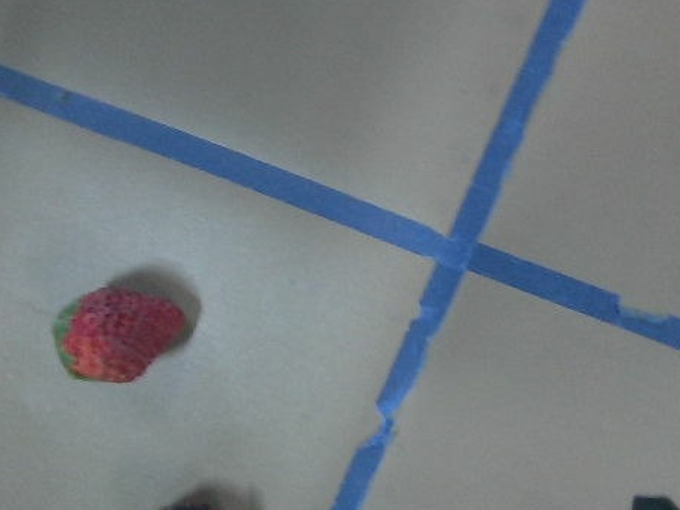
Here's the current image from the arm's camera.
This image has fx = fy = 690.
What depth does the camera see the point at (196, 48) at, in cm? 21.7 centimetres
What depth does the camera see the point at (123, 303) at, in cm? 22.1 centimetres
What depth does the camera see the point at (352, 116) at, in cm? 21.5 centimetres
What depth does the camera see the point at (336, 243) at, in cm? 22.4 centimetres
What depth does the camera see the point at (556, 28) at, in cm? 20.1 centimetres
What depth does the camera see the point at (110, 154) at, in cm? 22.8 centimetres
